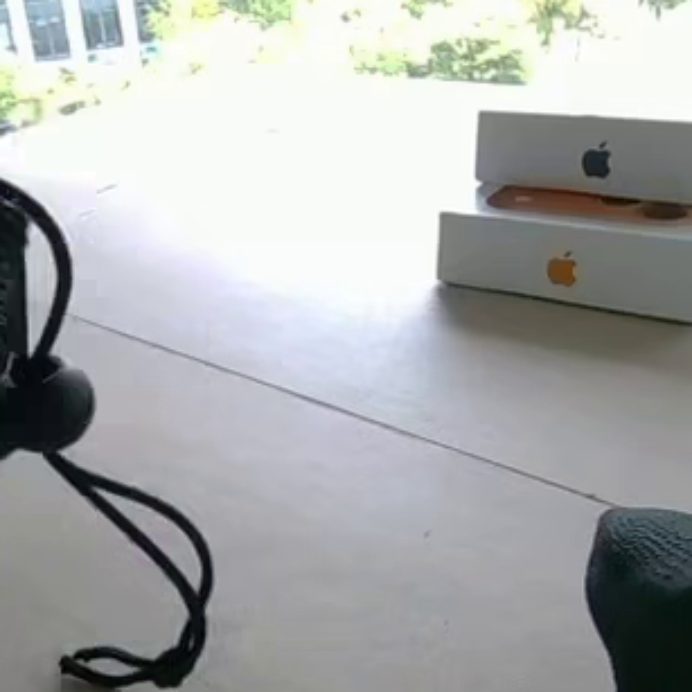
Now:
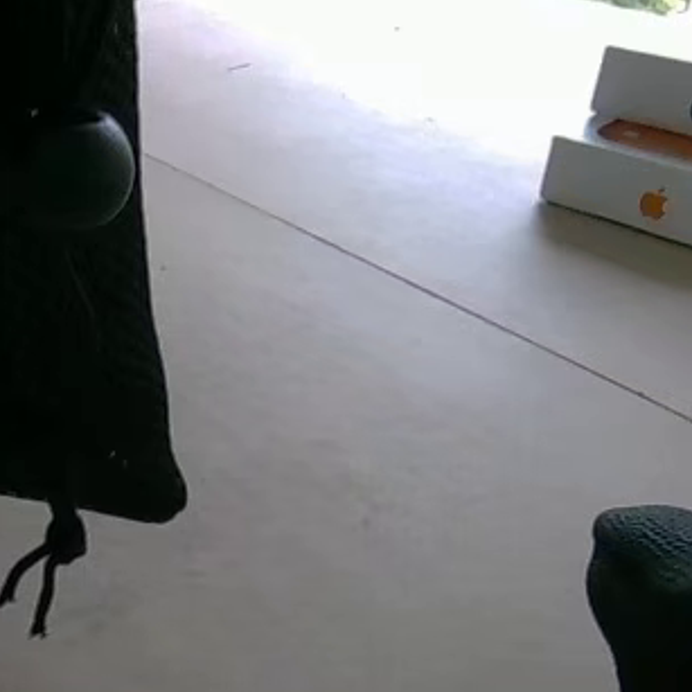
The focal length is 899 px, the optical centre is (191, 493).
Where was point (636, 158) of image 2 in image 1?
[535, 223]
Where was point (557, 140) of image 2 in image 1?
[446, 216]
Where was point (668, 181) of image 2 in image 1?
[573, 243]
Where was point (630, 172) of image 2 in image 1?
[530, 239]
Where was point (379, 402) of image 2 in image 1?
[274, 554]
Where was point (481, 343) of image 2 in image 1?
[392, 459]
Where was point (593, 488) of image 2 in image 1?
[562, 637]
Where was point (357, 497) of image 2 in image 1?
out of view
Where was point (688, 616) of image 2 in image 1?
on the gripper
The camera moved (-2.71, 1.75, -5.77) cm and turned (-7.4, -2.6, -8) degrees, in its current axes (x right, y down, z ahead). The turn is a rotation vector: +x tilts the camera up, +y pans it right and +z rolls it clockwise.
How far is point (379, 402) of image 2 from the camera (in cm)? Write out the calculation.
Match in image 1: (274, 554)
Lens distortion: small
Corrected for the turn = (274, 554) rotated by (7.4, 2.6, 8) degrees = (314, 452)
Parallax in x = 314 - 379 = -65 px
Pixels from centre = 314 - 191 = 123 px
Depth = (focal length * move right - pixels from centre * move ahead) / parallax = (899 * (-2.71) - 123 * (-5.77)) / (-65) = (-2436.29 - (-709.71)) / (-65) = -1726.58 / (-65) = 26.6 cm
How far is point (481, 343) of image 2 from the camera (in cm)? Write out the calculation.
Match in image 1: (392, 459)
Lens distortion: small
Corrected for the turn = (392, 459) rotated by (7.4, 2.6, 8) degrees = (449, 373)
Parallax in x = 449 - 481 = -32 px
Pixels from centre = 449 - 191 = 258 px
Depth = (focal length * move right - pixels from centre * move ahead) / parallax = (899 * (-2.71) - 258 * (-5.77)) / (-32) = (-2436.29 - (-1488.66)) / (-32) = -947.63 / (-32) = 29.6 cm
